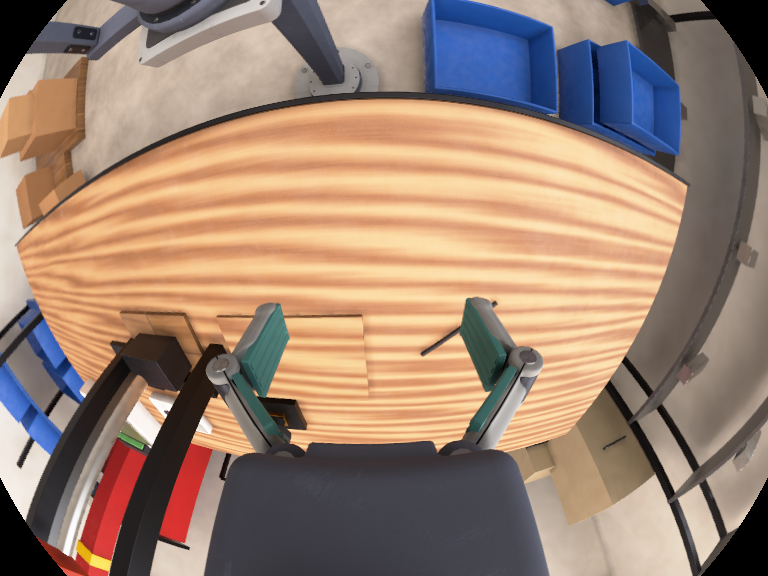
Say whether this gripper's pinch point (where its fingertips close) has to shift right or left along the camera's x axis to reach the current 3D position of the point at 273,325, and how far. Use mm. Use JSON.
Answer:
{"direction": "left", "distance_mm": 48}

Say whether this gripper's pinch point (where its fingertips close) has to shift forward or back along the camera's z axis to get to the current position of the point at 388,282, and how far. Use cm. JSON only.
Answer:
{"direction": "forward", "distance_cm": 28.8}

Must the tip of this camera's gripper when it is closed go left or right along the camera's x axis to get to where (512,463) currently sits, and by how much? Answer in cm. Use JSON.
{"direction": "right", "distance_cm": 3.5}

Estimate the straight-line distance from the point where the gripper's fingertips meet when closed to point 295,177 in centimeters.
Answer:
29.0

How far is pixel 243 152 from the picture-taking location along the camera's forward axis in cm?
30.5

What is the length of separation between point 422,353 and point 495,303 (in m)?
0.172

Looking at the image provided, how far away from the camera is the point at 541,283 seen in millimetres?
434

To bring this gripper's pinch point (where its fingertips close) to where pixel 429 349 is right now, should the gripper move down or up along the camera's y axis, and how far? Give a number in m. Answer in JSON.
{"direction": "down", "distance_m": 0.104}

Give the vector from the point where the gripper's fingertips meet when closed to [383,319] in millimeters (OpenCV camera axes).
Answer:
(5, 40, 325)

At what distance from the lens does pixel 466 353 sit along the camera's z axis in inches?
20.23

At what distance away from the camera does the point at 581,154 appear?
0.309m

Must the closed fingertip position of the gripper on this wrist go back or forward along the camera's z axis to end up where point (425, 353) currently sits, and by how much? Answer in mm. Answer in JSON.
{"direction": "forward", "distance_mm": 359}

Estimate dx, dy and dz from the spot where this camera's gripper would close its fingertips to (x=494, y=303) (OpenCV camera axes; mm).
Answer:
(208, 12, 307)

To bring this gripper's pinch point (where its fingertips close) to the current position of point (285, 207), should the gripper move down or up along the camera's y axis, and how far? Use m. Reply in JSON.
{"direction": "up", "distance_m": 0.136}

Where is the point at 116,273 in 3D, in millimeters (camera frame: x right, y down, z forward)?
(-649, -35, 384)

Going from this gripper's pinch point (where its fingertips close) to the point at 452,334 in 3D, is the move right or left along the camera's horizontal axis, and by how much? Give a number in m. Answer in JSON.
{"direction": "right", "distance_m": 0.136}

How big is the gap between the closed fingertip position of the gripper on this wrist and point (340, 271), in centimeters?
28.5

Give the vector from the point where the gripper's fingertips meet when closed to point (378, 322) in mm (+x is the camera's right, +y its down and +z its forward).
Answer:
(-4, 46, 328)
